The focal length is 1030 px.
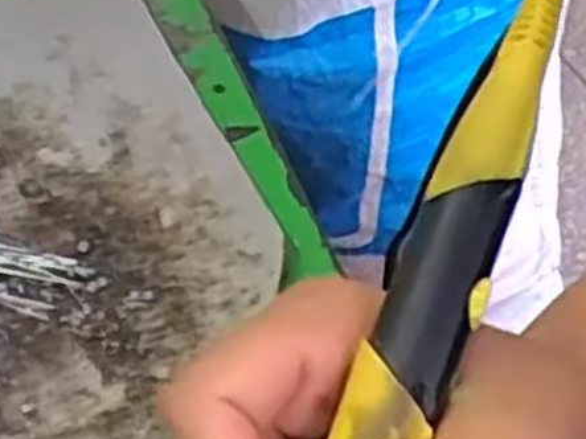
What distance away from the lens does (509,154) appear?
8.48 inches

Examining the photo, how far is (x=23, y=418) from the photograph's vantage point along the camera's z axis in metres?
0.282

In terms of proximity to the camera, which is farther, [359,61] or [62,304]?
[359,61]

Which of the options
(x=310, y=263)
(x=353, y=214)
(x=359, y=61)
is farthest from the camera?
(x=353, y=214)

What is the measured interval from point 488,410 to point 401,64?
1.718 feet

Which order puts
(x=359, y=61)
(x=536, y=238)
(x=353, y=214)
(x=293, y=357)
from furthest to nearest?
(x=536, y=238) → (x=353, y=214) → (x=359, y=61) → (x=293, y=357)

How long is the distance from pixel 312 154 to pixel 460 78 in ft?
0.399

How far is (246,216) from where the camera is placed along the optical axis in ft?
1.098

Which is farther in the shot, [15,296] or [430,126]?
[430,126]

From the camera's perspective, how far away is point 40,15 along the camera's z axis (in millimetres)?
424

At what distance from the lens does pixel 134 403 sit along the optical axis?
28.5 centimetres

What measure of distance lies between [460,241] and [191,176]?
15.5 cm

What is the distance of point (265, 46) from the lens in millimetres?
687

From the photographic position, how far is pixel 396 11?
692 millimetres

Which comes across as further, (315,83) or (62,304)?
(315,83)

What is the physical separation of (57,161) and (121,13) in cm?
9.6

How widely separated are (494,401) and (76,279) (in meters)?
0.152

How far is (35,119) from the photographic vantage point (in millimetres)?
377

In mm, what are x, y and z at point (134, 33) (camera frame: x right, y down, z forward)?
(-65, -76, 419)

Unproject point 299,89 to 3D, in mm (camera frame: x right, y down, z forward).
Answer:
(4, -90, 714)

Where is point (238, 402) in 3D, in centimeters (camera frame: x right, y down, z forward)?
(-1.1, 3.6, 20.3)

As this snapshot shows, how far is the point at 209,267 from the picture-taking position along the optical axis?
32.1 centimetres

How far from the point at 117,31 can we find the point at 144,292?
0.489 feet
